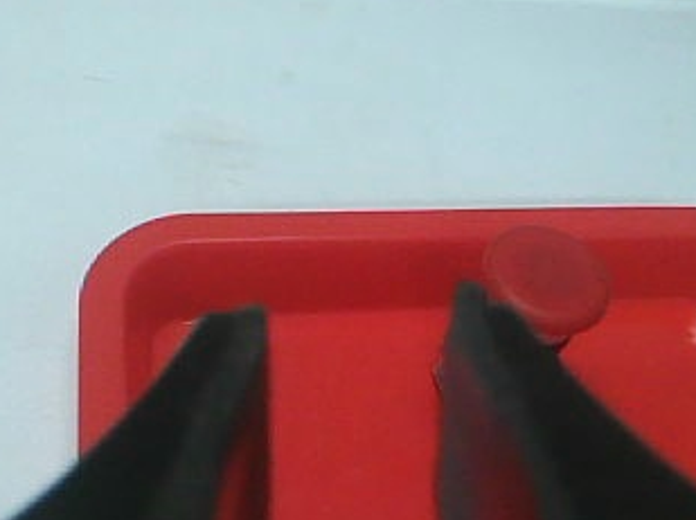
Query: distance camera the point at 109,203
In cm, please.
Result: About 41.9 cm.
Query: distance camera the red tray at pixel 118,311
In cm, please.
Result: About 35.4 cm.
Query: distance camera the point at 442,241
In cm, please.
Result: About 39.7 cm.
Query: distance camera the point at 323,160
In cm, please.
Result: About 45.3 cm.
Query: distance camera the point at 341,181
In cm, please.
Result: About 44.8 cm.
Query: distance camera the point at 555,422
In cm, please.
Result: About 9.2 cm.
